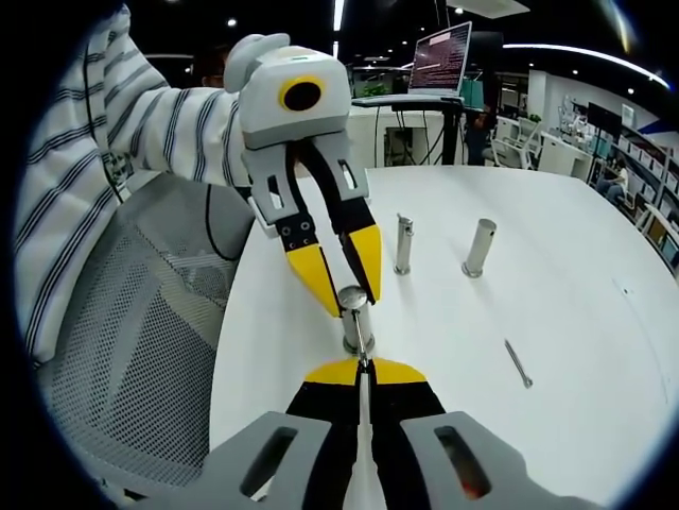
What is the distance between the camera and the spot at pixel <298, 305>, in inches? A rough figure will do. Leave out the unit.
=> 9
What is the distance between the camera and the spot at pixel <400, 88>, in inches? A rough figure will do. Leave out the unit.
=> 157
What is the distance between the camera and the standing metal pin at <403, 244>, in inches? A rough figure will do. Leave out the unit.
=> 8
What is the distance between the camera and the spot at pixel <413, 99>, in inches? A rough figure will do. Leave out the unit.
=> 16
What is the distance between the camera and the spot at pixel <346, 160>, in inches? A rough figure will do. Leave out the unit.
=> 6
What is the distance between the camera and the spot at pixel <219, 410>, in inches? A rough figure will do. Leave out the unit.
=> 5
